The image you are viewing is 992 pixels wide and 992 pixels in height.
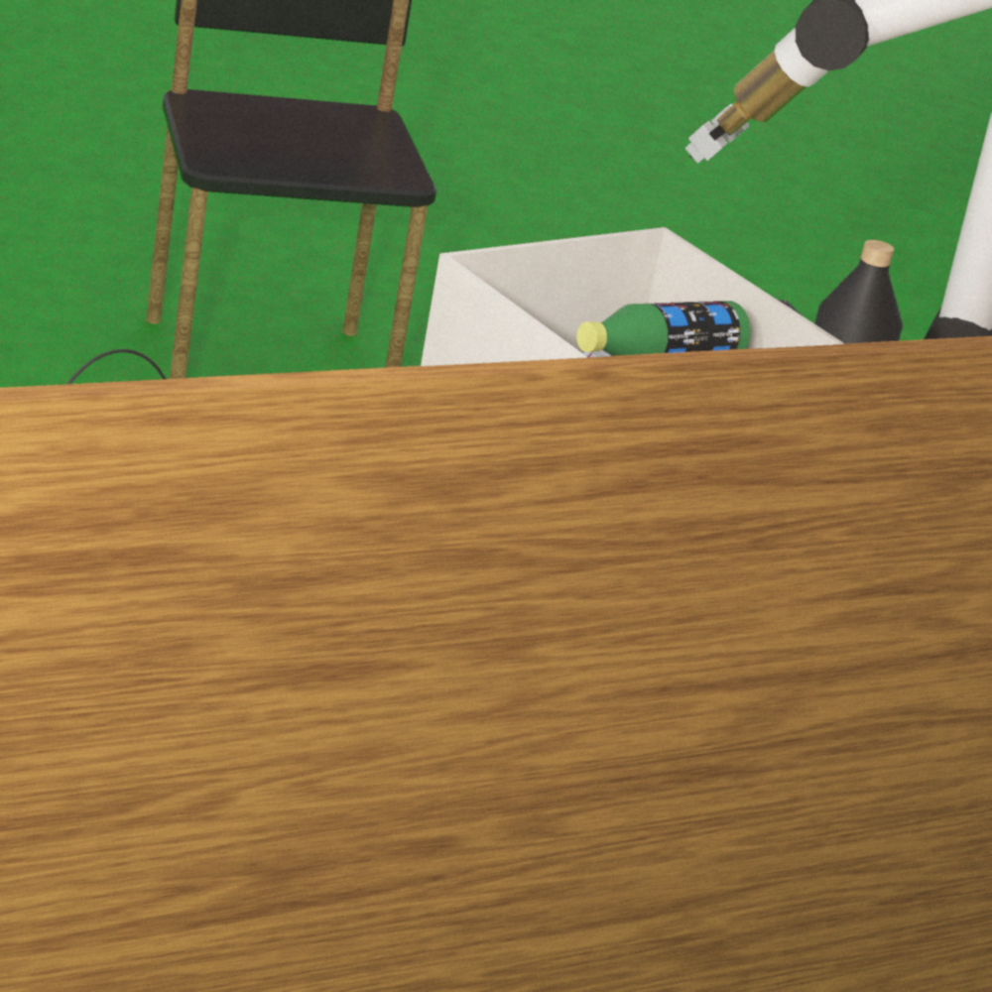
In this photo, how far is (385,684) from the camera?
1.900 metres

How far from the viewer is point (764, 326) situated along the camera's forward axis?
2519mm

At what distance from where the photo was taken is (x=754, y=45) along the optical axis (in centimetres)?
679.9

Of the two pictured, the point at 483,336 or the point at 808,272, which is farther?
the point at 808,272

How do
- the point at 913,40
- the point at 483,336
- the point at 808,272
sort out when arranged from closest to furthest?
1. the point at 483,336
2. the point at 808,272
3. the point at 913,40

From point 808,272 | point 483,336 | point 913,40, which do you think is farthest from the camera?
point 913,40

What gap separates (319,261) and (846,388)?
308.8cm

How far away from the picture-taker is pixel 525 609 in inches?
75.75

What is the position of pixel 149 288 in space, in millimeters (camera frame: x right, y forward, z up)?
(-675, 4694, 405)

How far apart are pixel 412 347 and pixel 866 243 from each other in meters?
2.286

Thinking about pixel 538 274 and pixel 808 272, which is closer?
pixel 538 274

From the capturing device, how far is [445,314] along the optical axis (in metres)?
2.471

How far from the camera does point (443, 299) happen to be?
2470 millimetres

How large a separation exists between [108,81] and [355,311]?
1357mm

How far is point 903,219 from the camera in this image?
18.876 feet

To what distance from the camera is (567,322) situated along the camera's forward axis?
2609 mm

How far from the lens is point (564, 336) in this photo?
2617 millimetres

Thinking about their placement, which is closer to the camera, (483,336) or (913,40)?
(483,336)

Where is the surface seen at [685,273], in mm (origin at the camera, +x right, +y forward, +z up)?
(205, 2608, 241)

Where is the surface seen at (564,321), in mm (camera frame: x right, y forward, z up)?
(75, 2606, 188)

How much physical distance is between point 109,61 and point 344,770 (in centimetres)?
414.1

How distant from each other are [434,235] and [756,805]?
123.88 inches

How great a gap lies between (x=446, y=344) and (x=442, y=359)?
0.72 inches
